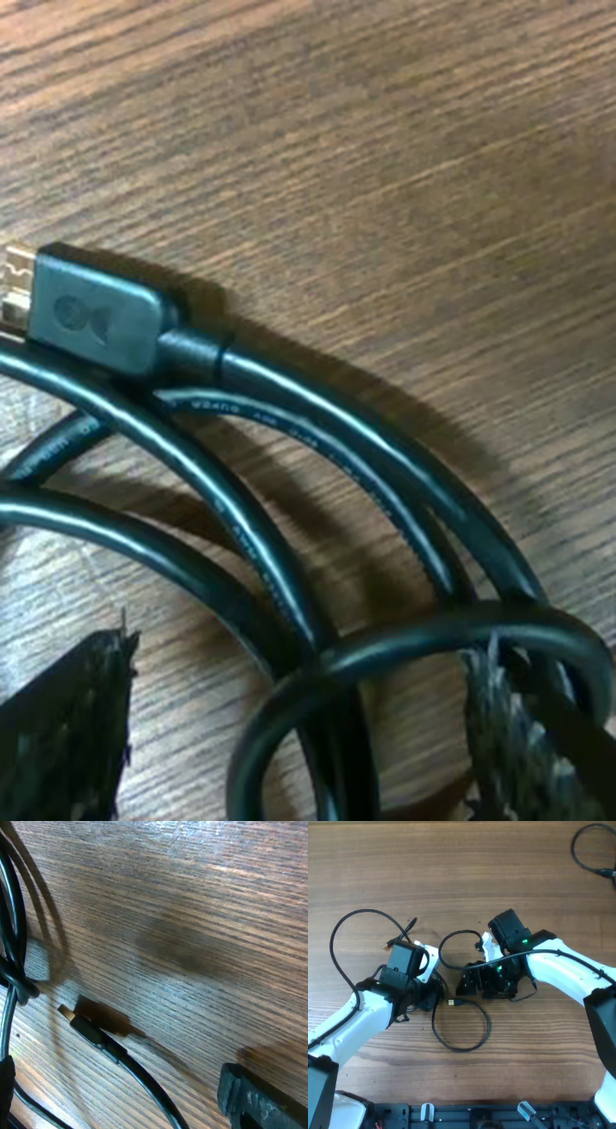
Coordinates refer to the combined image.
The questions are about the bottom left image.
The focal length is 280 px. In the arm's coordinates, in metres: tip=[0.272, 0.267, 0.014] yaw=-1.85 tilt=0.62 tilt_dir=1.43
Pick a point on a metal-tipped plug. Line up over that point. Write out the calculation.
Metal-tipped plug: at (93, 1026)
Spot straight below the gripper: (158, 1033)
Error right in the picture ~ -0.032 m
Error up in the picture ~ -0.010 m (measured in the arm's xy plane; from this camera angle, the point appears above the landing spot)
Picture right, in the arm's axes = (cos(yaw), sin(yaw)) = (cos(-1.85), sin(-1.85)) = (-0.276, -0.961)
Picture up, in the arm's axes = (-sin(yaw), cos(yaw)) = (0.961, -0.276)
Move = error right * picture right + error up * picture up = -0.032 * (-0.276, -0.961) + (-0.010) * (0.961, -0.276) = (-0.001, 0.034) m
New position = tip + move = (0.272, 0.267) + (-0.001, 0.034) = (0.271, 0.301) m
Distance to move = sqrt((-0.001)**2 + 0.034**2) = 0.034 m
Already lined up (within 0.02 m)? 0.034 >= 0.02, so no
